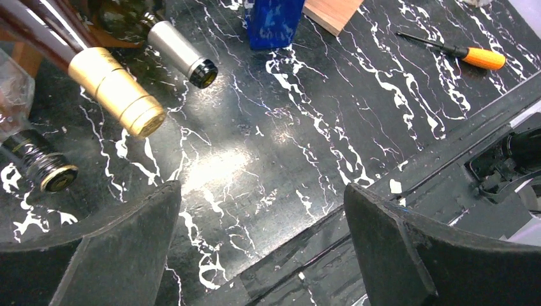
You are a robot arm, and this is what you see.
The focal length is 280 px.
Trimming one side off the image so that the gold foil cap at [96, 70] stays in, which side goes, the left or right? Return JSON. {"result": "right"}
With a depth crop keeping only points farther than some threshold, which of the wine bottle at [42, 164] or the blue bottle at [273, 16] could be kept while the other is removed? Return JSON. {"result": "the blue bottle"}
If both were the same real size, which would look bigger in the photo: the blue bottle at [273, 16] or the wine bottle at [42, 164]? Return JSON. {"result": "the wine bottle"}
Which of the wine bottle at [42, 164] or the blue bottle at [273, 16] has the larger y coordinate if y increases downward in the image? Return JSON. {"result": "the wine bottle"}
Is pulling the wine bottle at [42, 164] to the right in the photo a way to move it away from the blue bottle at [273, 16]? Return JSON. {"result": "no"}
Which of the image's two halves, left or right, should you print if you want the wine bottle at [42, 164] out of the print? Return JSON. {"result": "right"}
